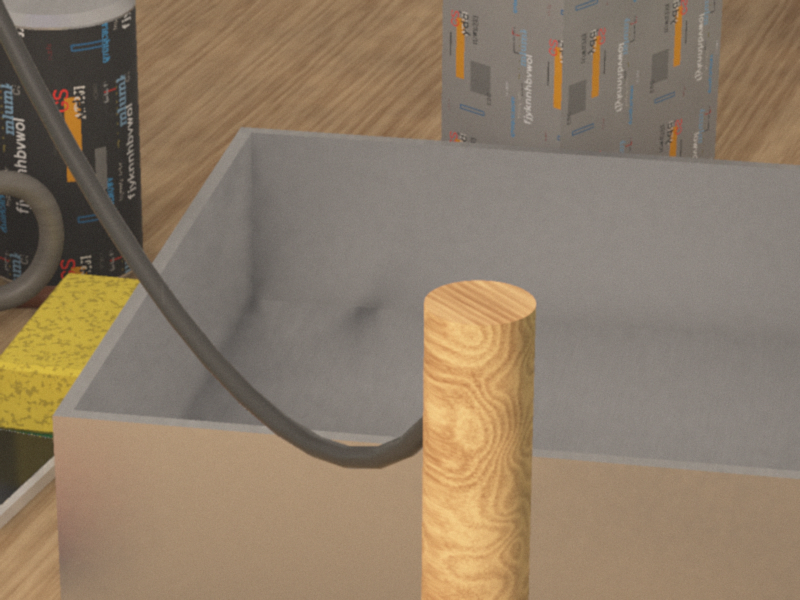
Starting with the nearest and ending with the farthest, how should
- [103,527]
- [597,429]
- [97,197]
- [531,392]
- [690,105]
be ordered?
[531,392] → [97,197] → [103,527] → [597,429] → [690,105]

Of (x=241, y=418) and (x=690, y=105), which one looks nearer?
(x=241, y=418)

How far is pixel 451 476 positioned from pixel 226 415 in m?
0.497

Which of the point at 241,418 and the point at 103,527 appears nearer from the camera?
the point at 103,527

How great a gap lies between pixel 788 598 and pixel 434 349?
34.0 cm

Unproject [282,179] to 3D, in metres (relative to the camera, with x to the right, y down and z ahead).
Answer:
(-0.048, -0.049, 1.229)

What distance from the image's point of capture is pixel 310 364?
3.918 feet

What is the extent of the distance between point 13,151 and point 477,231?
19.3cm

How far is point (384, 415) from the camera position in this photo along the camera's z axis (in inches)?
45.37

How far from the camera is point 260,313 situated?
4.066ft

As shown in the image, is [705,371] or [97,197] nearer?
[97,197]

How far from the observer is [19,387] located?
1.122 meters

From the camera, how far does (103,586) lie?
100.5 centimetres

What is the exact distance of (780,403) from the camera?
116.4cm

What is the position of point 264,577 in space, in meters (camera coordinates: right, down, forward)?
(-0.044, 0.091, 0.993)

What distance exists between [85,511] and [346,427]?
6.72 inches

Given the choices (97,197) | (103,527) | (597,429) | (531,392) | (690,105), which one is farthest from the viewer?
(690,105)

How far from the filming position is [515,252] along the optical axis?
1223 mm

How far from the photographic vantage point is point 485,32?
1.251m

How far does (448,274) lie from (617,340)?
0.244 ft

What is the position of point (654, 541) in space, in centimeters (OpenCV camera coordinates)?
(8.1, 7.7, 96.2)

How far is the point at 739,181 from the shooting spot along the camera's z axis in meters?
1.194

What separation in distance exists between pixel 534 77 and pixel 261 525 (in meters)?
0.319
